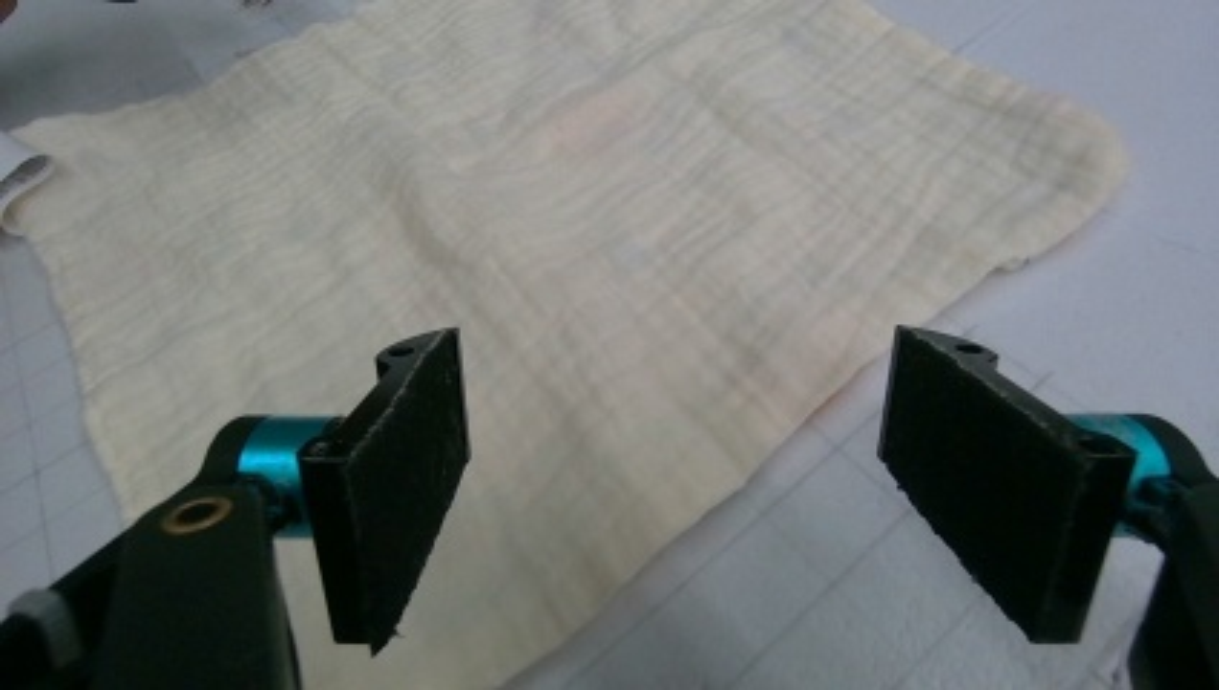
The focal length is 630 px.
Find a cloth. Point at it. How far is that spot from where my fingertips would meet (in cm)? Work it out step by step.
Where the fingertips would meet: at (658, 380), depth ≈ 11.2 cm
Cloth: at (671, 191), depth ≈ 19.6 cm
Forward = object depth - fingertip depth = 19.6 - 11.2 = 8.4 cm
Right of the fingertips ≈ 1.1 cm
Down from the fingertips ≈ -5.5 cm
Distance = √(forward² + right² + down²) = √(8.4² + 1.1² + (-5.5)²) = 10.1 cm
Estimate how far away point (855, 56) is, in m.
0.222
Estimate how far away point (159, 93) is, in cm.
28.2
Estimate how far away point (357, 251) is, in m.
0.202
